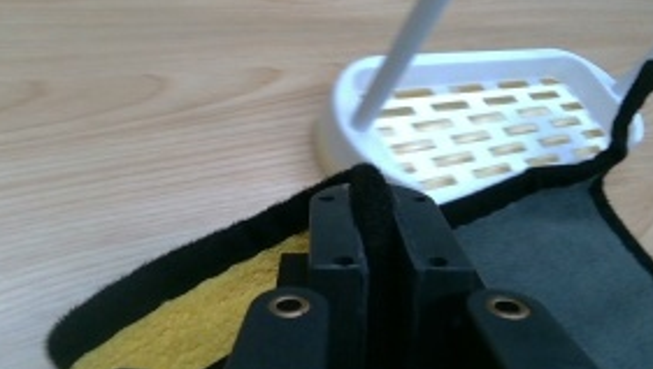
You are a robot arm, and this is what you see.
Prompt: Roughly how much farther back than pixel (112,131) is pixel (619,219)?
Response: 5.6 centimeters

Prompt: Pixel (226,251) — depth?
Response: 16.2 centimeters

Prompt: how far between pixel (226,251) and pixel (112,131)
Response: 6.2 centimeters

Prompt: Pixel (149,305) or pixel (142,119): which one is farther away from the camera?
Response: pixel (142,119)

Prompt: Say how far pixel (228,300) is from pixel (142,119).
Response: 8.0 centimeters

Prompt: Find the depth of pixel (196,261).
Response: 15.5 centimeters

